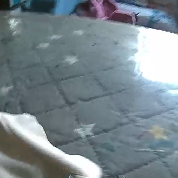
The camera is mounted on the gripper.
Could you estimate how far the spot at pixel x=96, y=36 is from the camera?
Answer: Its depth is about 45.0 cm.
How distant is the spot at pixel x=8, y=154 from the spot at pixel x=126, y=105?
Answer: Roughly 15.6 cm in a straight line.
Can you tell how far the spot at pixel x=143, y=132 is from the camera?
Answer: Its depth is about 23.9 cm.
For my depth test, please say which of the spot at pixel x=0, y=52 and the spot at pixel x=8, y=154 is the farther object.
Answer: The spot at pixel x=0, y=52, by depth.
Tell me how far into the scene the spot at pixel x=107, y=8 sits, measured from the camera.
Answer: 145.4 cm, roughly.
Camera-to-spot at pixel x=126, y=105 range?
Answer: Its depth is about 27.6 cm.
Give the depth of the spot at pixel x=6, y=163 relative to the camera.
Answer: About 15.7 cm from the camera.
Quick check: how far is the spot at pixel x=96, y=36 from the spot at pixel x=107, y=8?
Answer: Roughly 109.3 cm.
